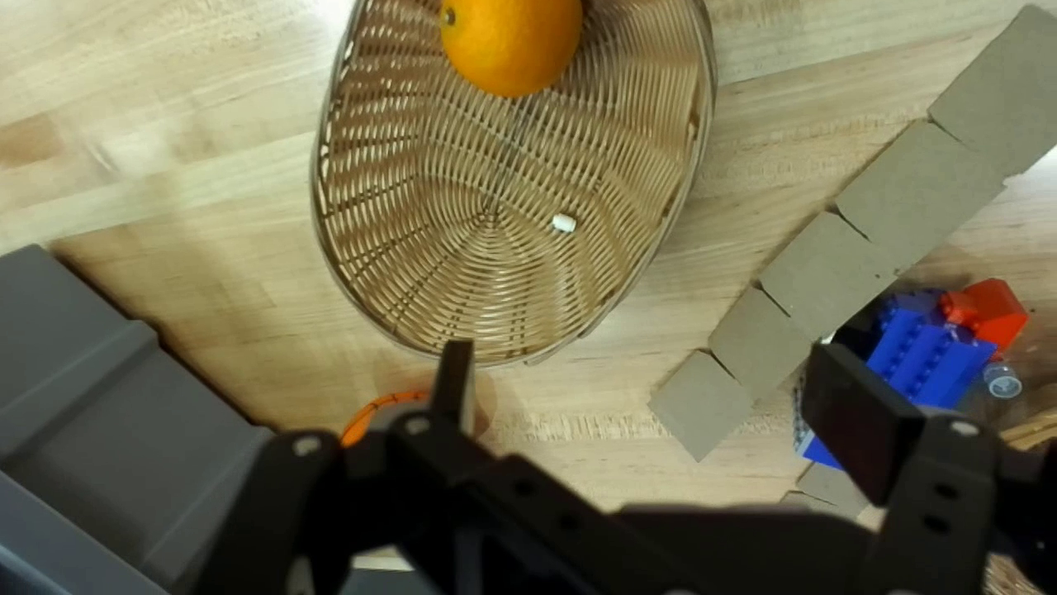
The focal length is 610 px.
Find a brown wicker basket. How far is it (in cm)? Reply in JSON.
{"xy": [495, 289], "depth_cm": 34.3}
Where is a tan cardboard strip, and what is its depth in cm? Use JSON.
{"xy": [825, 264], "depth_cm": 28.6}
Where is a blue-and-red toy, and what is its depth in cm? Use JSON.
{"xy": [928, 359], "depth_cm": 27.0}
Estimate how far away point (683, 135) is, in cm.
24.3
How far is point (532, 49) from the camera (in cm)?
23.9
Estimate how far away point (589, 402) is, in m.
0.393
